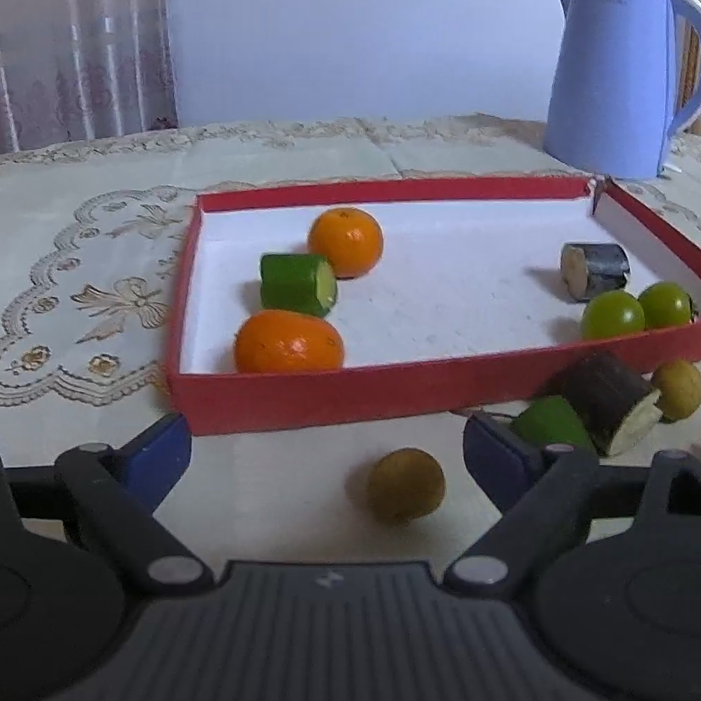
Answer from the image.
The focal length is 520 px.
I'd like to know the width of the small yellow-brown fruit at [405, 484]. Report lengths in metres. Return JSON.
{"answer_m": 0.027}
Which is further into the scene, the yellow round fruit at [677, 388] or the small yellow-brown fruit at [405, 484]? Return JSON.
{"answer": "yellow round fruit"}
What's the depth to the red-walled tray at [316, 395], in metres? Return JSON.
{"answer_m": 0.197}
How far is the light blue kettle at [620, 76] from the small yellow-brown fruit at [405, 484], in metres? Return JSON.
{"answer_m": 0.510}
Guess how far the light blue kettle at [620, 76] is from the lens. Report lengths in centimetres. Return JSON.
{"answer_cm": 46.1}
